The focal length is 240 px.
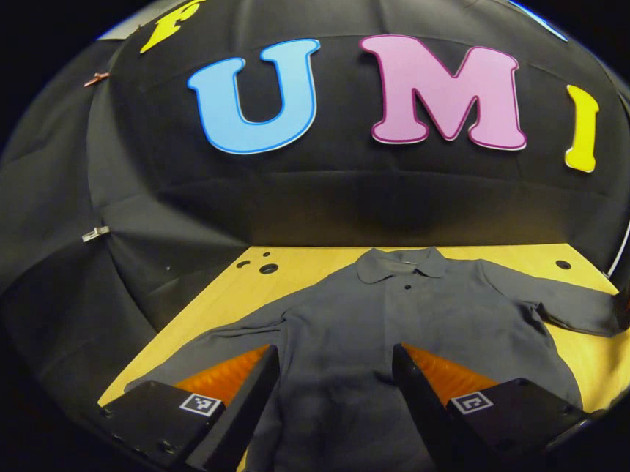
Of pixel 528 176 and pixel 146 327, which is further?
pixel 146 327

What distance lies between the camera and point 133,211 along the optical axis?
0.636 meters

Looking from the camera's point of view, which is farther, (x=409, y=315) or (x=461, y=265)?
(x=461, y=265)

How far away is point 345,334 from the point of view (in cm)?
33.4

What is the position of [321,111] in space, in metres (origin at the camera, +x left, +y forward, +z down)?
(-0.009, 0.435, -0.301)

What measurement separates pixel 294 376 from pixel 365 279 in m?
0.274

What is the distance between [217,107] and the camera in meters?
0.460

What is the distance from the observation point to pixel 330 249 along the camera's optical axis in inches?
26.58

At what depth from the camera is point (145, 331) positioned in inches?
24.42

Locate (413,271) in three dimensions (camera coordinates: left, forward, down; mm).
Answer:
(-213, 470, 88)

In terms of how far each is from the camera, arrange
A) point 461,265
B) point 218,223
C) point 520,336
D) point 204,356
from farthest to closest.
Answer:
1. point 218,223
2. point 461,265
3. point 204,356
4. point 520,336

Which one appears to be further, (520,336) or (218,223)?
(218,223)

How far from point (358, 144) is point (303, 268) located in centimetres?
36.8

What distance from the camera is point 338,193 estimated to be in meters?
0.554

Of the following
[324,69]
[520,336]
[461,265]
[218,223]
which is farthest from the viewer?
[218,223]

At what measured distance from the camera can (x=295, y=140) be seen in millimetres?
487

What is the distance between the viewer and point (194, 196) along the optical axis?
2.139 feet

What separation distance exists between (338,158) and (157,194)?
0.627 meters

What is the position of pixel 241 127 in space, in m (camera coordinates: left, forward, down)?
(0.179, 0.485, -0.293)

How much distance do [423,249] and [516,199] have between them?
0.302 meters

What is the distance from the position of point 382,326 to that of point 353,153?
0.398 meters

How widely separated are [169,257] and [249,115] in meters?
0.598

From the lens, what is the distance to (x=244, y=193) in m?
0.614
